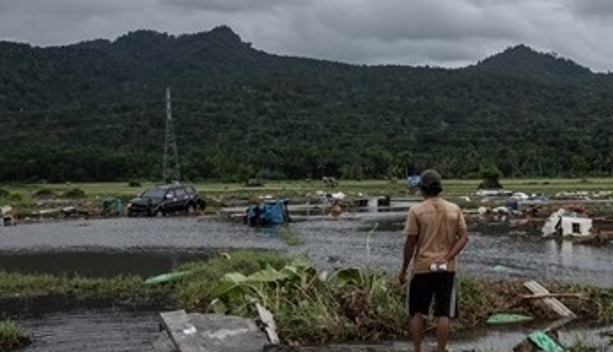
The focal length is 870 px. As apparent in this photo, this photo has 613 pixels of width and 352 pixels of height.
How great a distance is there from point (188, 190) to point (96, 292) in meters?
29.4

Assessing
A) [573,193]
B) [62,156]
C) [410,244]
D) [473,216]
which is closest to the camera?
[410,244]

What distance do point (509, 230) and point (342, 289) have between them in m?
19.6

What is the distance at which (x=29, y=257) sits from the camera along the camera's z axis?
2369 centimetres

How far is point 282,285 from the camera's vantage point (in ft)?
38.7

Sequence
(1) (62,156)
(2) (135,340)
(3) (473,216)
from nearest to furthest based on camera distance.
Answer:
(2) (135,340), (3) (473,216), (1) (62,156)

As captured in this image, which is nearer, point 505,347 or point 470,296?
point 505,347

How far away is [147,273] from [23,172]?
208ft

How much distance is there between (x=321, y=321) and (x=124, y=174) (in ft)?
241

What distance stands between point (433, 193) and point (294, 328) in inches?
111

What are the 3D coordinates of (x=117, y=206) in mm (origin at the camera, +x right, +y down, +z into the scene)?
(-9329, 1540, 44506)

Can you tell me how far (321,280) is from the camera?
1170 centimetres

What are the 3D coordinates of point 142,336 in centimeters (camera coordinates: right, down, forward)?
(-210, 208, 1138)

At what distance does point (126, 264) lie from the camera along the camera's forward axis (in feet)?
69.5

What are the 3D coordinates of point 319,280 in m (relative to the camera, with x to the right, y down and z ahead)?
(0.18, 1.42, 11.75)

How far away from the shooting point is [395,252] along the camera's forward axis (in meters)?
22.8

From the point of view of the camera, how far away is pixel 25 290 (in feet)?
52.9

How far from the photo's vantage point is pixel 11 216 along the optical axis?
40157 millimetres

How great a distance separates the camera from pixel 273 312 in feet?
36.4

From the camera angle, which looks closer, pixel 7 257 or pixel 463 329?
pixel 463 329

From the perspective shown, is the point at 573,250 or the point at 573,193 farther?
the point at 573,193

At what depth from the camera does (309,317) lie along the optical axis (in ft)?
35.5

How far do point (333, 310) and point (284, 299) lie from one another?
29.8 inches
